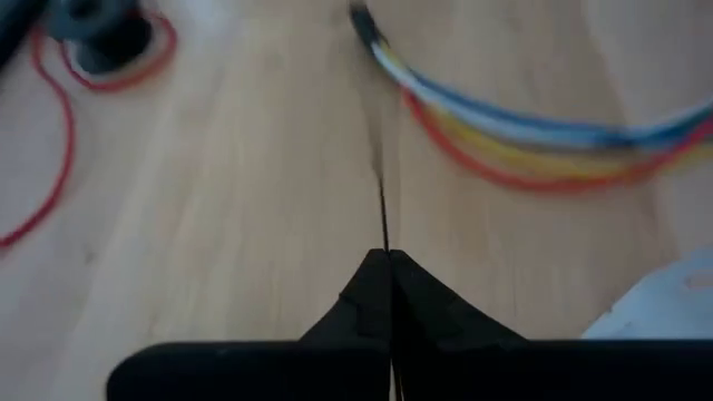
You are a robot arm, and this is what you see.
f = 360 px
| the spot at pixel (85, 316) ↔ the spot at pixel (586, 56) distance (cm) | 33.5 |
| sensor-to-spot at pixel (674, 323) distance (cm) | 15.1 |
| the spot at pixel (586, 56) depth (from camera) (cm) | 23.1 |
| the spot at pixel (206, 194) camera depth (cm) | 21.9 |
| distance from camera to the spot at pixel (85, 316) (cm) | 19.1 |
